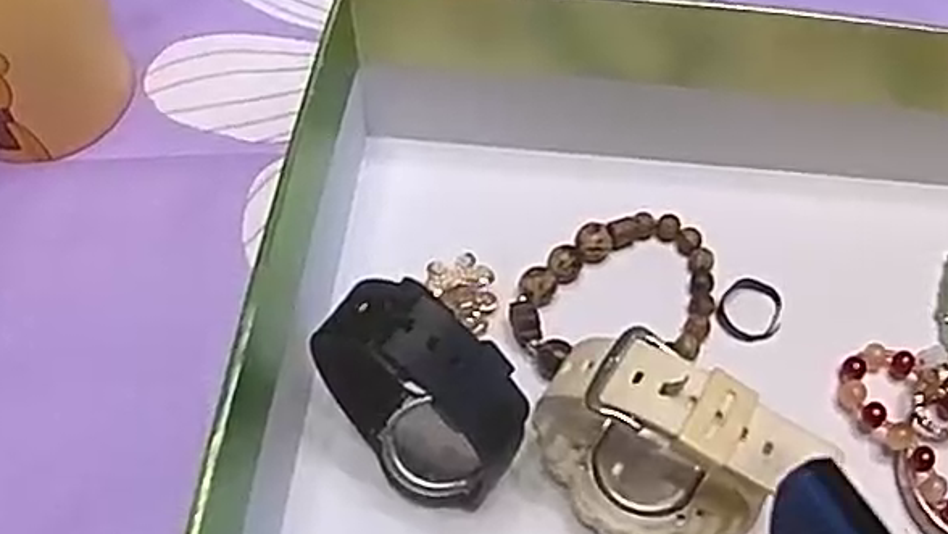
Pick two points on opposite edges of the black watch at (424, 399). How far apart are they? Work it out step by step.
True size ≈ 5.7 cm
Edges: (327, 318), (505, 467)
Apparent size = √((505 − 327)² + (467 − 318)²) = 232 px
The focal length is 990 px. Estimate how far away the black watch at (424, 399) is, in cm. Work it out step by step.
Depth = focal length × true size ÷ apparent size = 990 × 5.7 ÷ 232 = 24.3 cm
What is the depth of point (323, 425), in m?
0.282
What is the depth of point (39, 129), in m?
0.346
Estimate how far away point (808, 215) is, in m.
0.310
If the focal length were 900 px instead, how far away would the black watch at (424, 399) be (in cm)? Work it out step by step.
Depth = focal length × true size ÷ apparent size = 900 × 5.7 ÷ 232 = 22.1 cm
